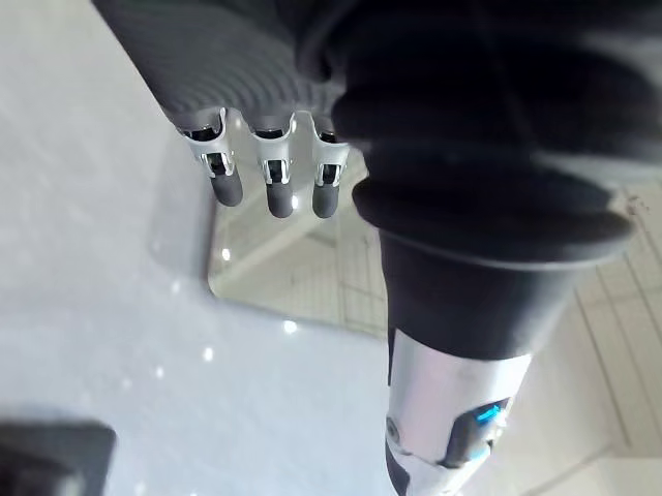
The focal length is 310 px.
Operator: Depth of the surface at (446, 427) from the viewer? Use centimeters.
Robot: 7.6 cm
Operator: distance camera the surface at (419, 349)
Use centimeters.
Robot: 7.0 cm
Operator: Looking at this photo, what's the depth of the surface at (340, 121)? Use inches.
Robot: 2.6 in
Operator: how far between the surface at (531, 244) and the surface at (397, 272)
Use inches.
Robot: 1.0 in
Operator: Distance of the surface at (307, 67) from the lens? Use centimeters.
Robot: 6.9 cm
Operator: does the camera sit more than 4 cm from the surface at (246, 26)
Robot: yes
